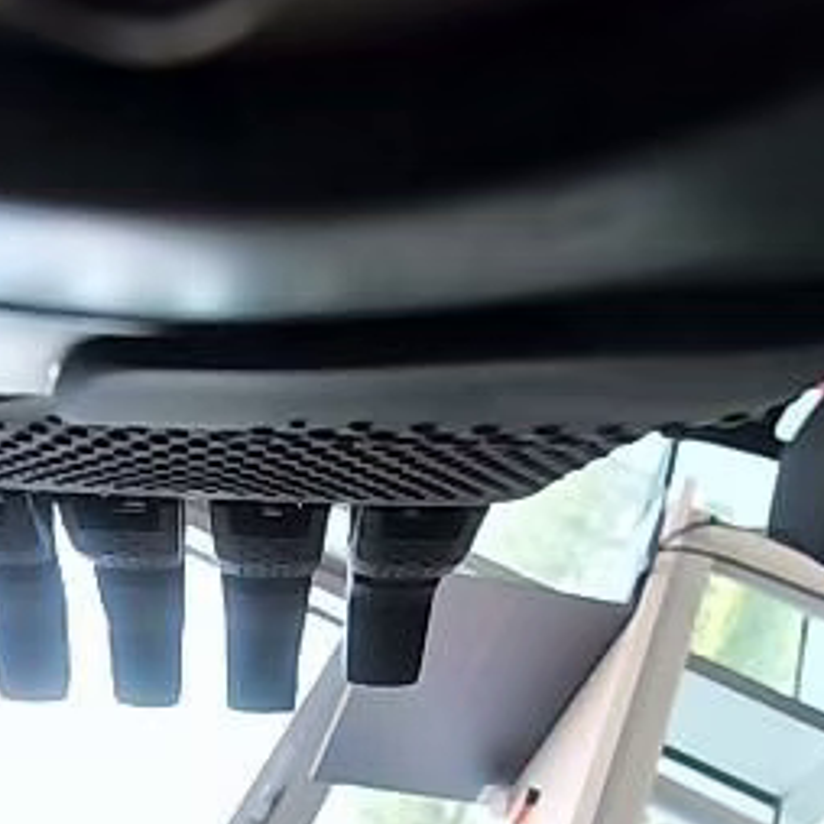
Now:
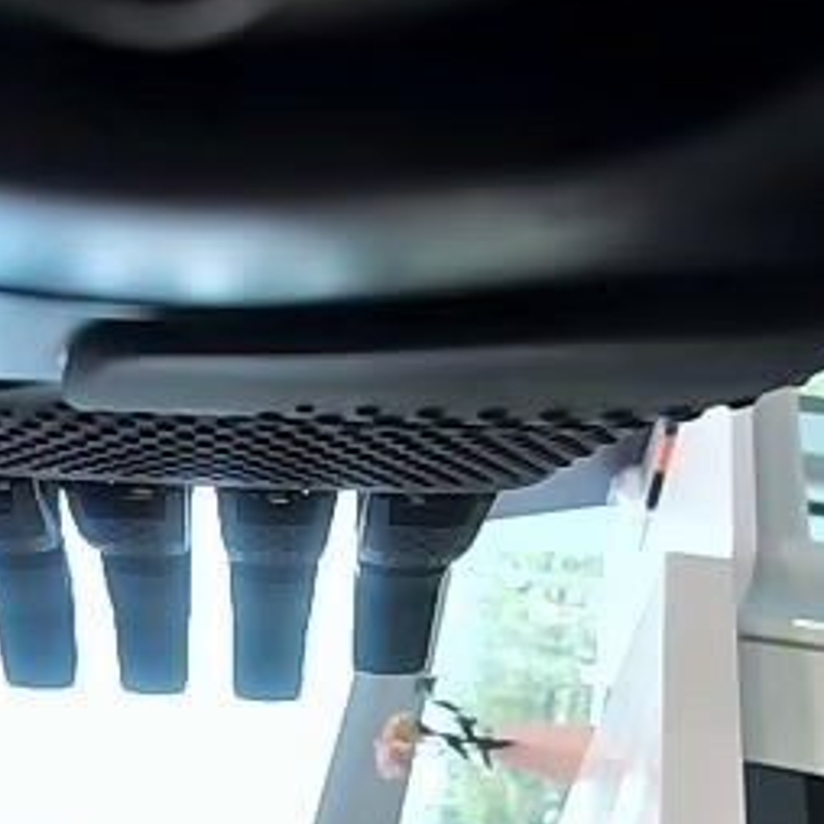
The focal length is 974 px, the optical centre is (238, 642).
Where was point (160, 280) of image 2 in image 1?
moved
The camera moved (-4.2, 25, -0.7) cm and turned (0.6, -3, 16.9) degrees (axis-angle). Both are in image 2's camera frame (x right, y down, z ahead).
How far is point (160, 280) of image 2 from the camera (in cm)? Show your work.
In image 1: it moved, so can't triangulate
Depth by eye ≈ 5.5 cm
